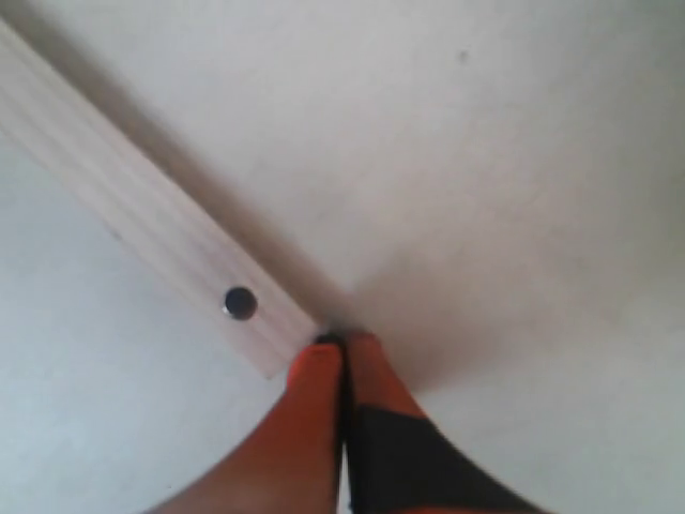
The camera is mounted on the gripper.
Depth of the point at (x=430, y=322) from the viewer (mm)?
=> 121 millimeters
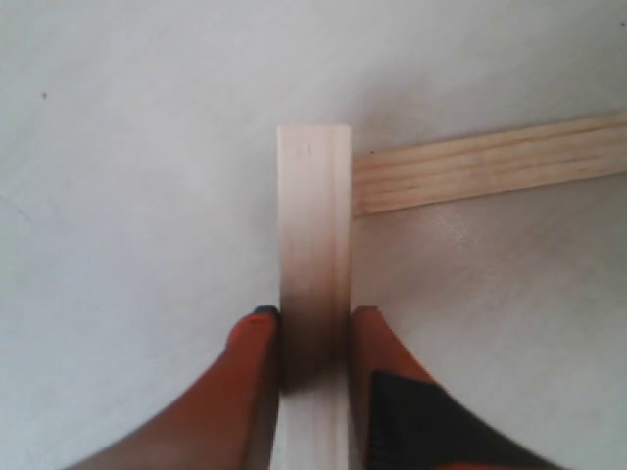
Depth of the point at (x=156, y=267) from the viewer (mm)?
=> 147 millimeters
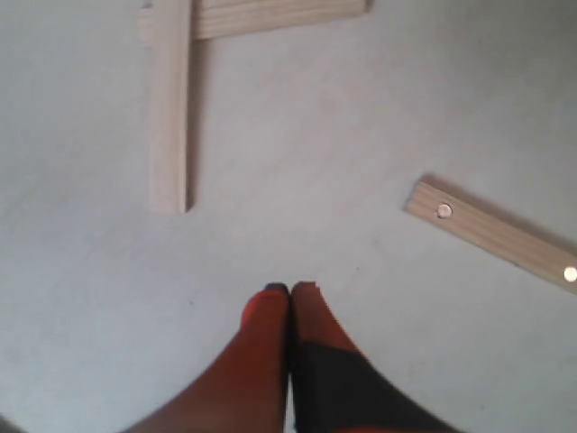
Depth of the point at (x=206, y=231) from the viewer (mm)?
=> 226 millimeters
